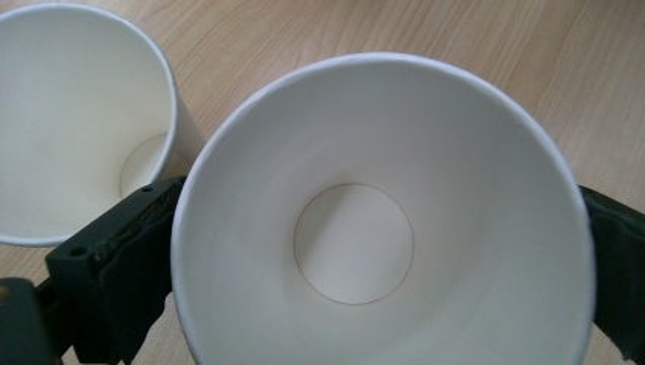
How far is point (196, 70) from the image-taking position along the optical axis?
197 millimetres

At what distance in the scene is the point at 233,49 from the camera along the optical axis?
201 millimetres

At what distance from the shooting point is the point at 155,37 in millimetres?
201

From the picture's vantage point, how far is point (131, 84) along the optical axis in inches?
5.32

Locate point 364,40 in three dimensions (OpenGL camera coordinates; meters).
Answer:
(0.026, 0.089, -0.205)

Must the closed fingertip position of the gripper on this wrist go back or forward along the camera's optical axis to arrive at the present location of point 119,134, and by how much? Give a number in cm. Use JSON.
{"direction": "forward", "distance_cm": 5.4}

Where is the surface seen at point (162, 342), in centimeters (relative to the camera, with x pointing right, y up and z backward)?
(-8.0, -8.0, -16.4)

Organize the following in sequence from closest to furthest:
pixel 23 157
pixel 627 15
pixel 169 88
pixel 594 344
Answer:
pixel 169 88 < pixel 23 157 < pixel 594 344 < pixel 627 15

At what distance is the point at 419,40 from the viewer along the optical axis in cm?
20.7

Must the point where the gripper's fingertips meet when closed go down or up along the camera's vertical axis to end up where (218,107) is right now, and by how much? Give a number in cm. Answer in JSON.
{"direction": "up", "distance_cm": 5.1}

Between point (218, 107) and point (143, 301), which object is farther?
point (218, 107)

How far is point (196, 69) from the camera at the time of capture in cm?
19.7

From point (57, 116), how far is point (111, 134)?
0.104 ft

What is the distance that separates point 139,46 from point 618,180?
0.824 ft

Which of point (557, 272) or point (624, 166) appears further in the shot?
point (624, 166)

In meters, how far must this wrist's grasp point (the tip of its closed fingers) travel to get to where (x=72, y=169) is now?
0.12

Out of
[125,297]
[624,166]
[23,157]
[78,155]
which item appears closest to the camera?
[125,297]

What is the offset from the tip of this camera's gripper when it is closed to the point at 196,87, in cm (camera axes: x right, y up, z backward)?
(-8.4, 6.4, -8.1)

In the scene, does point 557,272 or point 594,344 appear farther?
point 594,344

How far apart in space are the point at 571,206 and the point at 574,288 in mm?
16

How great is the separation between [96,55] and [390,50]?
0.509 feet

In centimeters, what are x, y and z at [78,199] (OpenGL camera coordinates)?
(-10.8, -0.8, -14.5)

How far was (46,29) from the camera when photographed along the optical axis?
10.6cm

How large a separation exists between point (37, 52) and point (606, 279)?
0.558 feet

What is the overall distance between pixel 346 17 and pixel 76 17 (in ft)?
0.49

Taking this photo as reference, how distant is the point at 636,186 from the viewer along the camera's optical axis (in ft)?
0.63

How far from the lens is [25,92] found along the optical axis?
0.386ft
